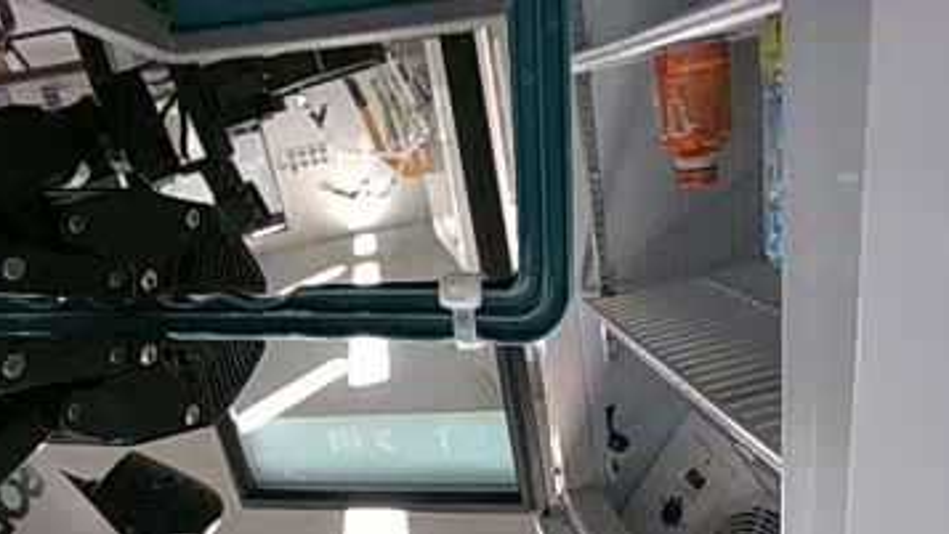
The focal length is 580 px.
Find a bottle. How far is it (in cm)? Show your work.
Pixel: (692, 65)
Edge pixels: (657, 112), (729, 112)
Span in pixels = 729 - 657 = 72 px
Actual span ≈ 6.2 cm
Distance = focal length × actual span / span in pixels = 580 × 6.2 / 72 = 49.9 cm
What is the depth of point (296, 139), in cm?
81.6
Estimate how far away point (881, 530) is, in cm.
24.2
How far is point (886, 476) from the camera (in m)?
0.233
